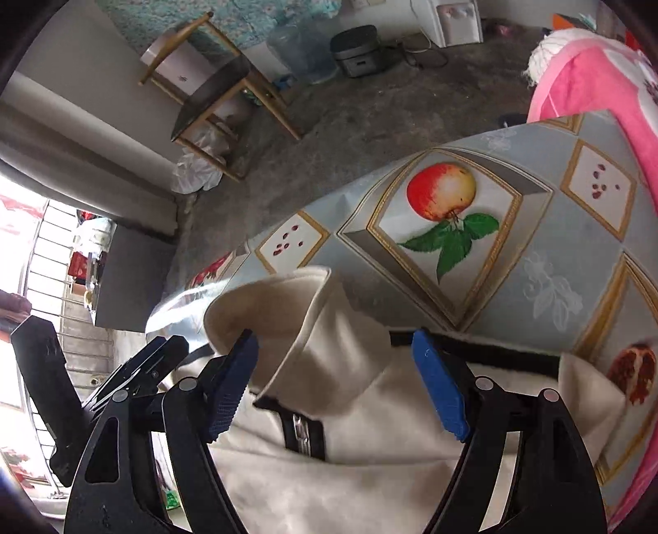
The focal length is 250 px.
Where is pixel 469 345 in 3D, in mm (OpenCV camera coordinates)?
(90, 51, 148)

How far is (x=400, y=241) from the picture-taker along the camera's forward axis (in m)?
0.194

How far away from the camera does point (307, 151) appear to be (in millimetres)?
964

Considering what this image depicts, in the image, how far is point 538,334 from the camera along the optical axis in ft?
0.411

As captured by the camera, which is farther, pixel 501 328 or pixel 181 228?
pixel 181 228

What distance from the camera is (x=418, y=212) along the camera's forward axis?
0.627 feet

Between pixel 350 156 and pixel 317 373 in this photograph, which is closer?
pixel 317 373

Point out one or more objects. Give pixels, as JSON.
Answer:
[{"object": "pink blanket", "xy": [605, 86]}]

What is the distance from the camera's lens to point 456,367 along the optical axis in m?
0.081

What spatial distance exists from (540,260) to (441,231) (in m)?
0.081

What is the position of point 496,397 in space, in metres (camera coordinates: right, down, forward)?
(0.052, 0.042, 0.062)

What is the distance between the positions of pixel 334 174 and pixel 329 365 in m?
0.827

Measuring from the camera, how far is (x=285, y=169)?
38.96 inches

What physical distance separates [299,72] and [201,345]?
1.376 m

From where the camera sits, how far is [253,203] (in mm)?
1021

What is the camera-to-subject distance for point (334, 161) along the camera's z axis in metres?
0.886

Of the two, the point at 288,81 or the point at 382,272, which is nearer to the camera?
the point at 382,272

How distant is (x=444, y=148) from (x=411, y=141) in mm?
683
